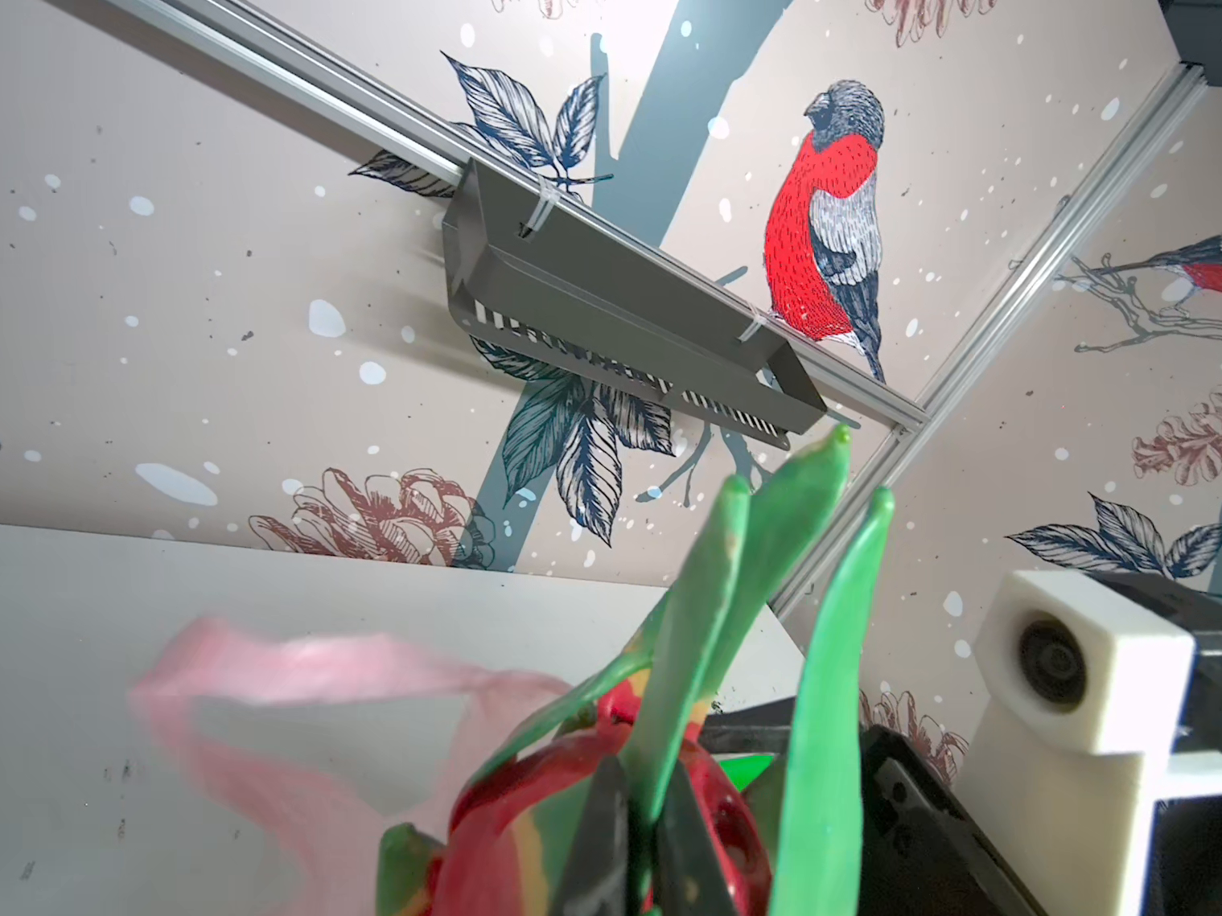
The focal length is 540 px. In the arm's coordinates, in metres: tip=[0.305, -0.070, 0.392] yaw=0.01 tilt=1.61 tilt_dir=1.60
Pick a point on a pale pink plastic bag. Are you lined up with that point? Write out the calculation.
Pale pink plastic bag: pixel (327, 829)
Going straight down, the gripper lands at: (633, 784)
Offset right in the image ≈ -0.054 m
Offset up in the image ≈ 0.203 m, after correcting for the viewing angle (in raw pixels, the point is below the landing spot)
Image right, in the arm's axes = (cos(yaw), sin(yaw)) = (cos(0.01), sin(0.01)) = (1.000, 0.010)
Image up, in the arm's axes = (-sin(yaw), cos(yaw)) = (-0.010, 1.000)
Move = offset right × image right + offset up × image up = -0.054 × (1.000, 0.010) + 0.203 × (-0.010, 1.000) = (-0.056, 0.202) m
Target = tip + move = (0.305, -0.070) + (-0.056, 0.202) = (0.249, 0.132) m
Length of the move = √((-0.056)² + 0.202²) = 0.210 m
Lined up (within 0.02 m)? 0.210 ≥ 0.02, so no
